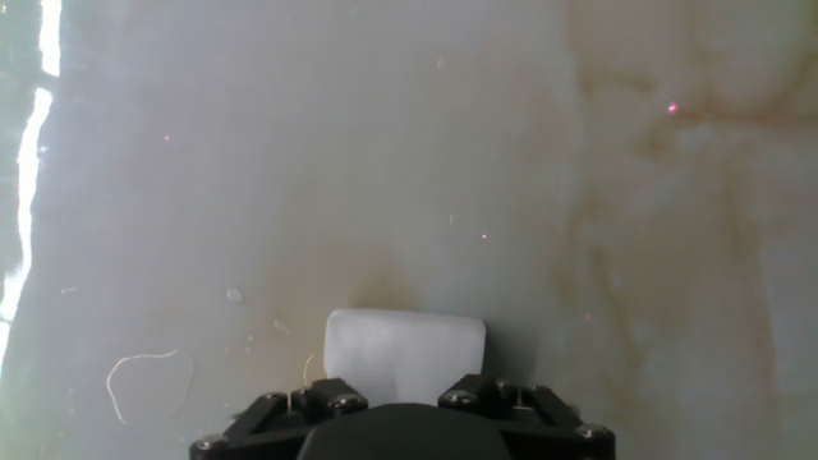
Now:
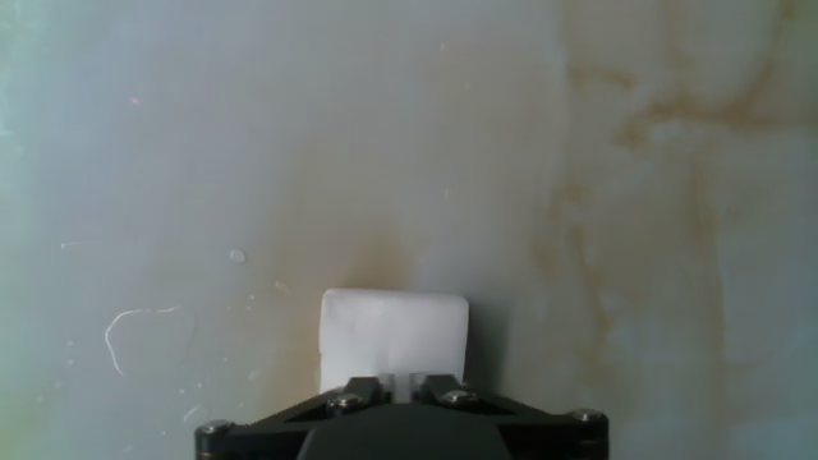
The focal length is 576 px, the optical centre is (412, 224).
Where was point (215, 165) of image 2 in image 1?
[208, 200]
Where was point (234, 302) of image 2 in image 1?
[233, 342]
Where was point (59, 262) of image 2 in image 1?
[57, 308]
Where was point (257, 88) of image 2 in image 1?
[248, 118]
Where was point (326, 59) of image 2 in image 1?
[318, 83]
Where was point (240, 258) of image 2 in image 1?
[238, 297]
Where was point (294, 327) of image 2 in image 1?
[296, 368]
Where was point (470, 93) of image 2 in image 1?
[472, 109]
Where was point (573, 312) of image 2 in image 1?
[598, 341]
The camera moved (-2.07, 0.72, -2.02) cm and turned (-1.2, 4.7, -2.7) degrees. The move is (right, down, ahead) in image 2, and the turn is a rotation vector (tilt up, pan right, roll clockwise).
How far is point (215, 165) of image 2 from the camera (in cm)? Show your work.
In image 1: (208, 200)
Lens distortion: small
Corrected for the turn = (208, 200) rotated by (1.2, -4.7, 2.7) degrees = (155, 176)
Disparity in x = 155 − 215 = -60 px
Pixels from centre = 155 − 412 = -257 px
Depth = (focal length × move right − pixels from centre × move ahead) / disparity = (576 × (-2.07) − (-257) × (-2.02)) / (-60) = (-1192.32 − 519.14) / (-60) = -1711.46 / (-60) = 28.5 cm
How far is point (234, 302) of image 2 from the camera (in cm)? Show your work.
In image 1: (233, 342)
Lens distortion: small
Corrected for the turn = (233, 342) rotated by (1.2, -4.7, 2.7) degrees = (175, 323)
Disparity in x = 175 − 234 = -59 px
Pixels from centre = 175 − 412 = -237 px
Depth = (focal length × move right − pixels from centre × move ahead) / disparity = (576 × (-2.07) − (-237) × (-2.02)) / (-59) = (-1192.32 − 478.74) / (-59) = -1671.06 / (-59) = 28.3 cm
